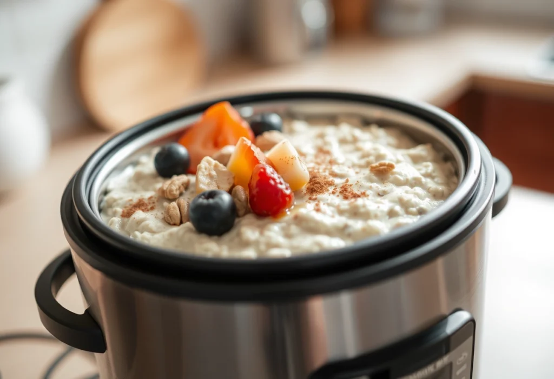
(1) Find the depth of the nut piece at (212, 175). Report lengths in m.
Solution: about 0.384 m
(2) Checking: how far is the diced apple at (289, 164) from my camera right now? Report lengths in m.
Solution: about 0.381 m
(3) What distance is there between the blueberry at (212, 212) and the nut piece at (212, 175)? Report lengths in m.
Solution: about 0.038 m
(4) I want to know how far the blueberry at (212, 212) is from the camera. Report lengths in m.
Solution: about 0.349 m
